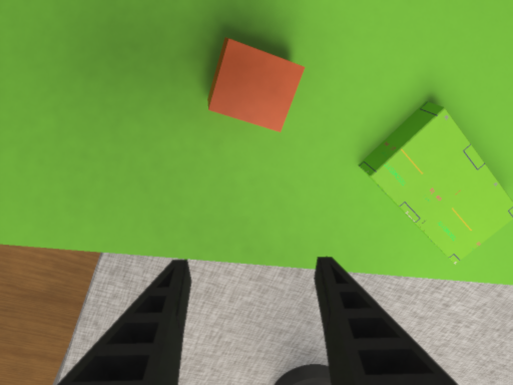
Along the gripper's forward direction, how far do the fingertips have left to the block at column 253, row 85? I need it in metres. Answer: 0.147
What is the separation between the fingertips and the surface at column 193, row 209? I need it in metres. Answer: 0.195
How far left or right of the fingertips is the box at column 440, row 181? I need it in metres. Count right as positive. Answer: +0.162
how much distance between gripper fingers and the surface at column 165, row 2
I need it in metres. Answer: 0.201
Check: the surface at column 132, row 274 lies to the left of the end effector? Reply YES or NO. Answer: YES
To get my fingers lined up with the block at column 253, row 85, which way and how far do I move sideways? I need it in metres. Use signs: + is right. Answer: +0.003
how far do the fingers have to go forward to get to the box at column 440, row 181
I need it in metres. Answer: 0.158
